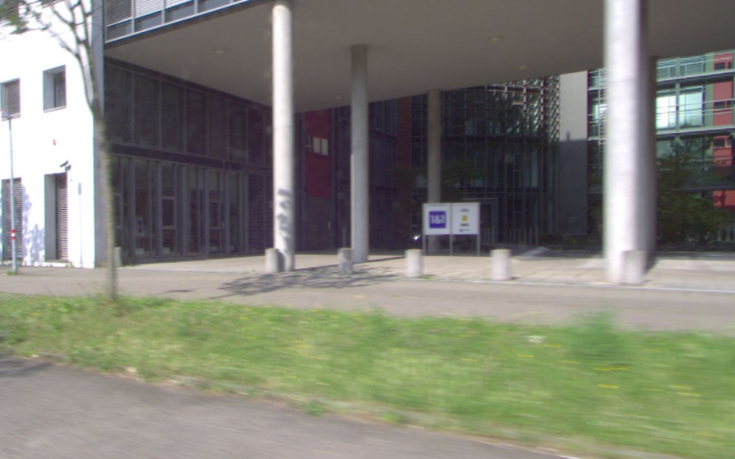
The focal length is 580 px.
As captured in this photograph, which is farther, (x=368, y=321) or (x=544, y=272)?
(x=544, y=272)

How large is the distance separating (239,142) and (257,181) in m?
1.96

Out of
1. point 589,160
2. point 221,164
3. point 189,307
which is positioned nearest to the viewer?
point 189,307

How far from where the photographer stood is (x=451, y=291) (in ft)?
35.6

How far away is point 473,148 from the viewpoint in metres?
44.1

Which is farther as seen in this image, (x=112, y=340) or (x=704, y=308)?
(x=704, y=308)

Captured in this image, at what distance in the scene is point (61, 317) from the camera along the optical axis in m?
7.98

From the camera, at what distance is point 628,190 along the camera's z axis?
39.0 feet

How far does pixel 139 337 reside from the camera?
22.0ft

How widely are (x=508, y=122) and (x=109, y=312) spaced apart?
38095 millimetres

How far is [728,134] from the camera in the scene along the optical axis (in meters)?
42.1

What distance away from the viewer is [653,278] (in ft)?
44.4

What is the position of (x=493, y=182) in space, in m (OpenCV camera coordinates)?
(9.30, -3.39, 45.31)

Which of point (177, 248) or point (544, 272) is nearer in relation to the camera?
point (544, 272)

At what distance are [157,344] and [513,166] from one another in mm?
38906

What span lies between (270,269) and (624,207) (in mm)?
8227

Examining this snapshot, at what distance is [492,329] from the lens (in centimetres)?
650

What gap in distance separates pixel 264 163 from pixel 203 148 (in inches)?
161

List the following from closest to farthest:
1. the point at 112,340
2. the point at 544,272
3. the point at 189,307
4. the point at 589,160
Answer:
the point at 112,340 → the point at 189,307 → the point at 544,272 → the point at 589,160

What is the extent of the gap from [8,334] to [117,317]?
1403 mm

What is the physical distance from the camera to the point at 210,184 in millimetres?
24128

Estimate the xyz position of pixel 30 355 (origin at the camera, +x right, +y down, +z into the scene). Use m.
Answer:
(-4.03, 1.45, 6.43)

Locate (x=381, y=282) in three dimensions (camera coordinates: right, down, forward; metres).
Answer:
(0.26, 1.09, 12.47)
